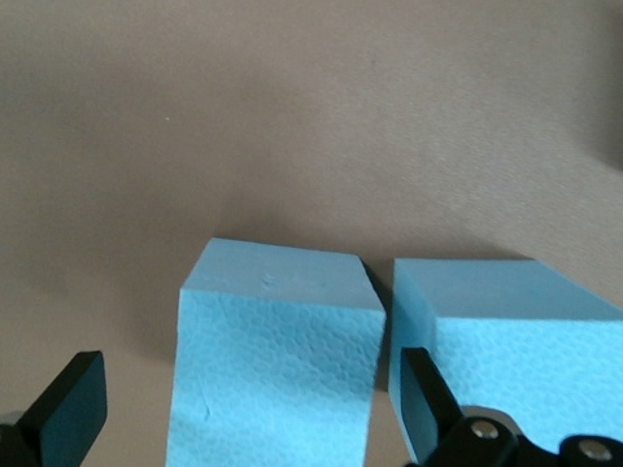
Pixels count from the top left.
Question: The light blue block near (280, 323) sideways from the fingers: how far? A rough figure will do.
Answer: Right: 1 centimeter

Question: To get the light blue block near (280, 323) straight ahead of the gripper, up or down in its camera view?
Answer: Up

